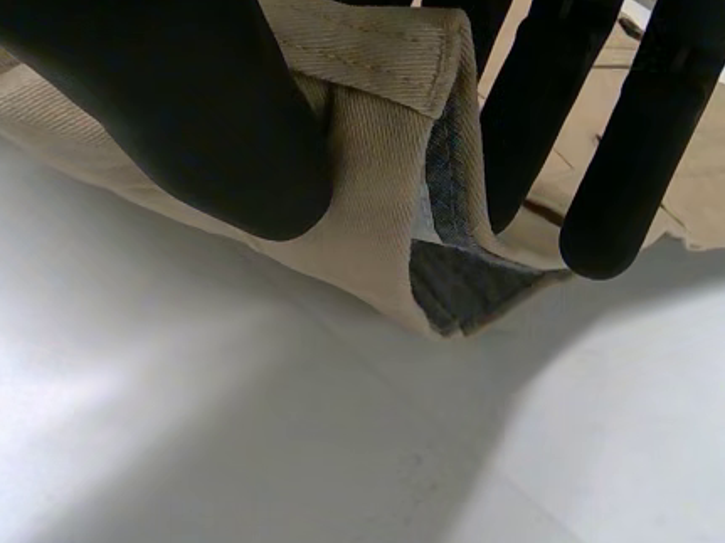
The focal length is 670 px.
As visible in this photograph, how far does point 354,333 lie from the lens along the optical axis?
21.4 cm

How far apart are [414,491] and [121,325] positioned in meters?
0.094

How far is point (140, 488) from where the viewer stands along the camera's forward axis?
6.52 inches

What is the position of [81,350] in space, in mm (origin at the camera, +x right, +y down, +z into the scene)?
(-75, 21, 182)

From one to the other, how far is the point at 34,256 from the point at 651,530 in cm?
19.9

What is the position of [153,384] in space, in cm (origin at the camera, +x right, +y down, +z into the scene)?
(-5.6, 3.0, 18.2)

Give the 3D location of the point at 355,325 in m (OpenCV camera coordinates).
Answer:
(-0.002, 0.017, 0.217)

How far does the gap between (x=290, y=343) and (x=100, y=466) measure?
0.063 m

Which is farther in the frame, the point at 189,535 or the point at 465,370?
the point at 465,370

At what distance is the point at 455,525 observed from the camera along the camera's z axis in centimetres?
18.1

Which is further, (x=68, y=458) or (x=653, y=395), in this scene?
(x=653, y=395)

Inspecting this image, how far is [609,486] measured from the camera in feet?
0.665

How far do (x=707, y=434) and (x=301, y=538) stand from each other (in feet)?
0.493

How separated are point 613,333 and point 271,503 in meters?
0.148

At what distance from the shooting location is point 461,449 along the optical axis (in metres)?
0.198

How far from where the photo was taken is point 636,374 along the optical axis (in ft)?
0.788

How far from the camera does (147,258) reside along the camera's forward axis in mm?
205

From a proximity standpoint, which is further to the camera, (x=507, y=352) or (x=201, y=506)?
(x=507, y=352)

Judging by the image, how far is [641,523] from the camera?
197mm

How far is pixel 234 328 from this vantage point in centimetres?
20.1

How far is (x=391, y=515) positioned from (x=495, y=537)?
0.098 ft
